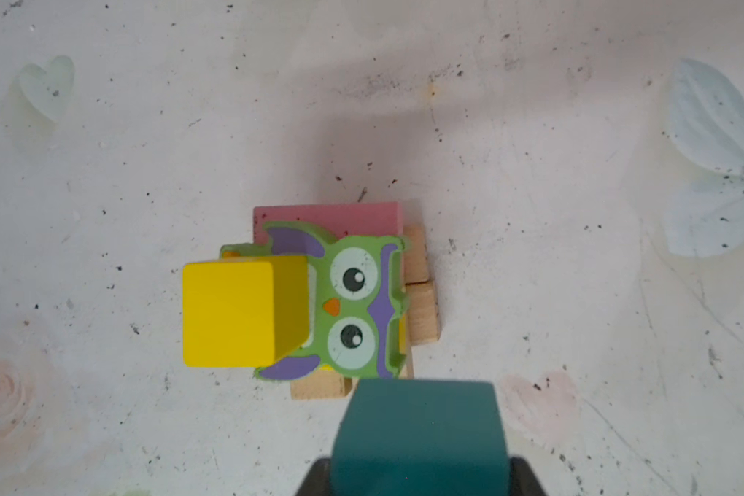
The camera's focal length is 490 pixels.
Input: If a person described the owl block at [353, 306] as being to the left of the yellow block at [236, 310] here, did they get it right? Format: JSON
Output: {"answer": "no"}
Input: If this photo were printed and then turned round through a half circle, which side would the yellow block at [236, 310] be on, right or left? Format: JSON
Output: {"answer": "right"}
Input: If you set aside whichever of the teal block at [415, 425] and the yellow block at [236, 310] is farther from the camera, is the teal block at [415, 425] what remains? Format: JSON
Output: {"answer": "yes"}
